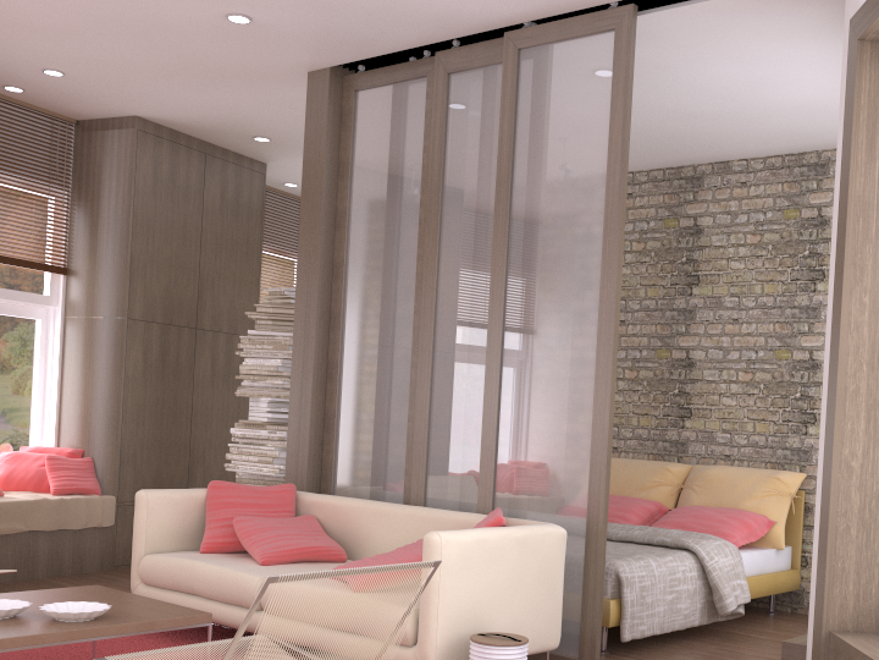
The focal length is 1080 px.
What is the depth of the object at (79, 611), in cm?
405.0
